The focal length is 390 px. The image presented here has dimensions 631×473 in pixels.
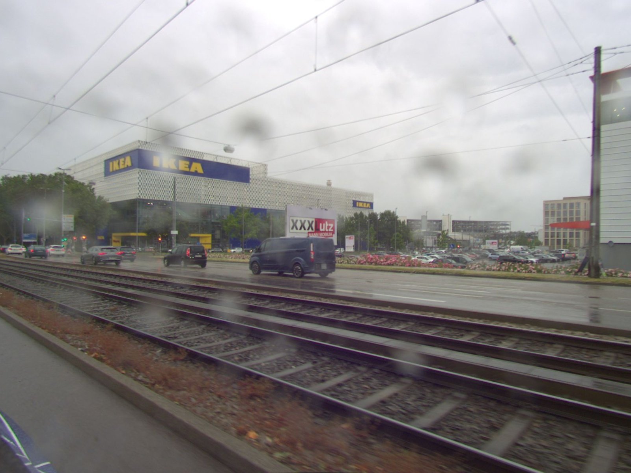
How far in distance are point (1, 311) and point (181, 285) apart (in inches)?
291

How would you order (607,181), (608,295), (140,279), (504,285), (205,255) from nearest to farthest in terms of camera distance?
(608,295)
(504,285)
(140,279)
(205,255)
(607,181)

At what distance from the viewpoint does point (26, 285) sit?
16140 mm

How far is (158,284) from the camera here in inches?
634

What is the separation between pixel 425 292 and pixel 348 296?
11.4 feet

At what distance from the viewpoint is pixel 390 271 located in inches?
1046

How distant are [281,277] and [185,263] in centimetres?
1066

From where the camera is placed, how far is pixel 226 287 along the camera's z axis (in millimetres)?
14859

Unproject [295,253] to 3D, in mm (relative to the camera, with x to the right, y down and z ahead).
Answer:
(-952, 780, 18983)

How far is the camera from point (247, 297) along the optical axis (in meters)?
12.1

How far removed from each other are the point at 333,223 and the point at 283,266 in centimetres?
2850

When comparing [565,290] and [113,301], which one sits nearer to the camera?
[113,301]

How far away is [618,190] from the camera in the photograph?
184 ft

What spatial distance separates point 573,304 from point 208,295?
1066cm

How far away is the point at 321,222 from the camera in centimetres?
4623

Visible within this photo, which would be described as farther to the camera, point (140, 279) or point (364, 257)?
point (364, 257)

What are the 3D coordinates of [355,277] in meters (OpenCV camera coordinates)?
(1.97, 1.98, 19.56)

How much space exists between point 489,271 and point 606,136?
1827 inches

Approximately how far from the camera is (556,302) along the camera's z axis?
10.8 metres

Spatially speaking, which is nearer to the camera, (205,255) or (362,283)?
(362,283)

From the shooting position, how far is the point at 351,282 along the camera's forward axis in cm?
1636

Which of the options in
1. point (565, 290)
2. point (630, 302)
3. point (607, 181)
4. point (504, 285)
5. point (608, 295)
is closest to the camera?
point (630, 302)

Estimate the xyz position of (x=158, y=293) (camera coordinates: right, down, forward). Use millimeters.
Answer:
(-5129, 1816, 12961)
